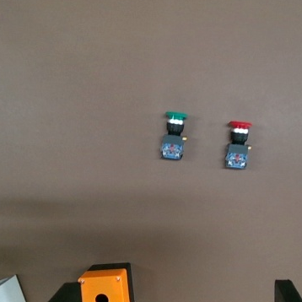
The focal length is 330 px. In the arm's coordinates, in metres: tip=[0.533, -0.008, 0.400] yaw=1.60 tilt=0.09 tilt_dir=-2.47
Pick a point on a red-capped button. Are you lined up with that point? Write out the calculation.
Red-capped button: at (239, 145)
Spot straight below the gripper: (205, 191)
Error right in the image ≈ 0.058 m
Error up in the image ≈ 0.078 m
Image right, in the arm's axes = (cos(yaw), sin(yaw)) = (cos(1.60), sin(1.60)) = (-0.029, 1.000)
Image up, in the arm's axes = (-sin(yaw), cos(yaw)) = (-1.000, -0.029)
Move = error right · image right + error up · image up = 0.058 · (-0.029, 1.000) + 0.078 · (-1.000, -0.029) = (-0.080, 0.056) m
Goal = tip + move = (0.533, -0.008) + (-0.080, 0.056) = (0.453, 0.048) m
Length of the move = √((-0.080)² + 0.056²) = 0.098 m
Lined up (within 0.02 m)? 0.098 ≥ 0.02, so no
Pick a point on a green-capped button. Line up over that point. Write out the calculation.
Green-capped button: at (174, 137)
Spot straight below the gripper: (205, 191)
Error right in the image ≈ -0.049 m
Error up in the image ≈ 0.094 m
Image right, in the arm's axes = (cos(yaw), sin(yaw)) = (cos(1.60), sin(1.60)) = (-0.029, 1.000)
Image up, in the arm's axes = (-sin(yaw), cos(yaw)) = (-1.000, -0.029)
Move = error right · image right + error up · image up = -0.049 · (-0.029, 1.000) + 0.094 · (-1.000, -0.029) = (-0.093, -0.052) m
Goal = tip + move = (0.533, -0.008) + (-0.093, -0.052) = (0.440, -0.060) m
Length of the move = √((-0.093)² + (-0.052)²) = 0.107 m
Lined up already (within 0.02 m)? 0.107 ≥ 0.02, so no
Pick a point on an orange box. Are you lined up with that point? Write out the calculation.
Orange box: at (105, 294)
Spot straight below the gripper: (205, 191)
Error right in the image ≈ -0.166 m
Error up in the image ≈ -0.162 m
Image right, in the arm's axes = (cos(yaw), sin(yaw)) = (cos(1.60), sin(1.60)) = (-0.029, 1.000)
Image up, in the arm's axes = (-sin(yaw), cos(yaw)) = (-1.000, -0.029)
Move = error right · image right + error up · image up = -0.166 · (-0.029, 1.000) + (-0.162) · (-1.000, -0.029) = (0.167, -0.161) m
Goal = tip + move = (0.533, -0.008) + (0.167, -0.161) = (0.700, -0.169) m
Length of the move = √(0.167² + (-0.161)²) = 0.232 m
Lined up (within 0.02 m)? 0.232 ≥ 0.02, so no
